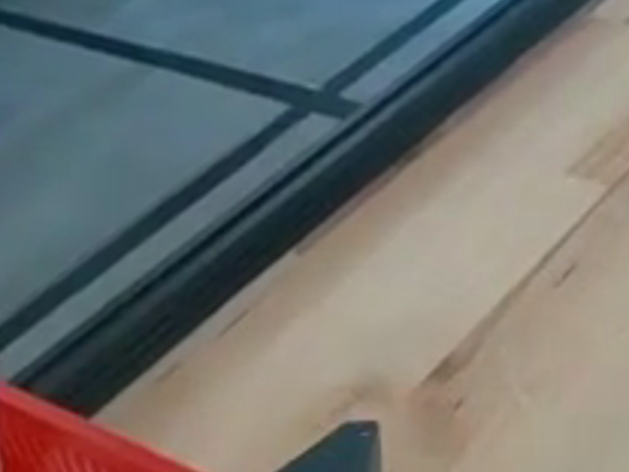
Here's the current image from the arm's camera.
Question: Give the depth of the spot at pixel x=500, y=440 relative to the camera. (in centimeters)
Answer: 28.5 centimeters

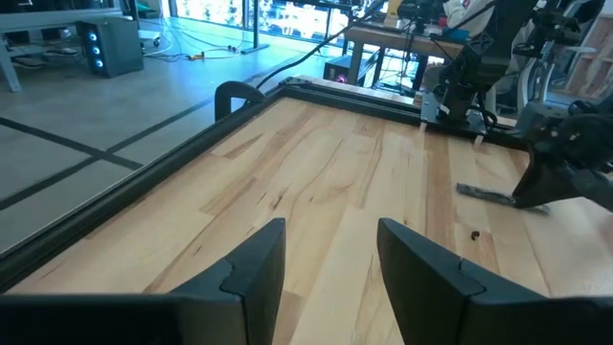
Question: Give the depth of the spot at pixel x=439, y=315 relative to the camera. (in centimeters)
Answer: 6.8 centimeters

